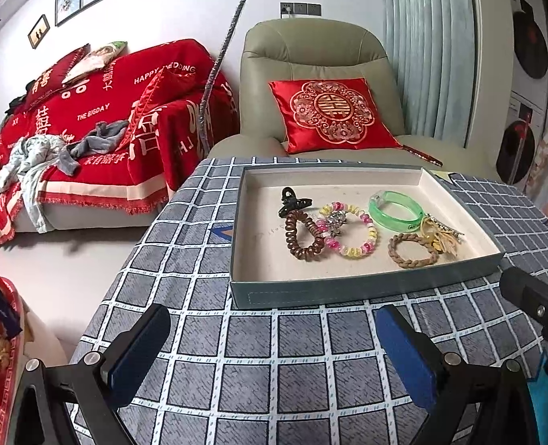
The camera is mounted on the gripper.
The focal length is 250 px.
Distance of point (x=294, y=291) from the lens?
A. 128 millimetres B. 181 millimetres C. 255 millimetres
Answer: B
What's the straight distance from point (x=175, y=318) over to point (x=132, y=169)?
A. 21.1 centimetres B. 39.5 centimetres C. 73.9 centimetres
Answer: C
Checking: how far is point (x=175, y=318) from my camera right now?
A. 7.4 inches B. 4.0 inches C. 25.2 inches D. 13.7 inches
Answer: A
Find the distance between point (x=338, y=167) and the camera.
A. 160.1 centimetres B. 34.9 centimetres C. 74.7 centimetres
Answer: B
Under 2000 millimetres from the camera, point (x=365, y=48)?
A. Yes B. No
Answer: A
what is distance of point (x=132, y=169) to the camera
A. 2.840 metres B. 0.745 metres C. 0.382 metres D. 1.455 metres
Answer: B
